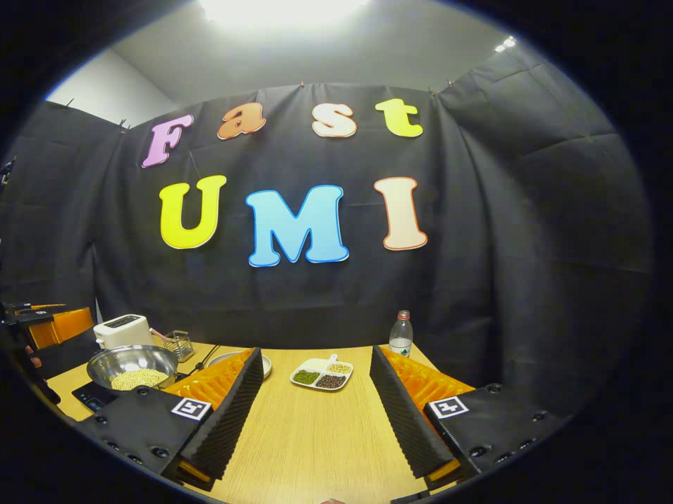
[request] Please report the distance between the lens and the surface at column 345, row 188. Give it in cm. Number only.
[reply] 80.2
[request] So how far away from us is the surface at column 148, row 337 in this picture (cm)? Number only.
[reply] 54.3
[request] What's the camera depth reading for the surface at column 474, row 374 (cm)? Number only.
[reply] 70.3
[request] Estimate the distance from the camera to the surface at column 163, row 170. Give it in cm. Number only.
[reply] 75.2
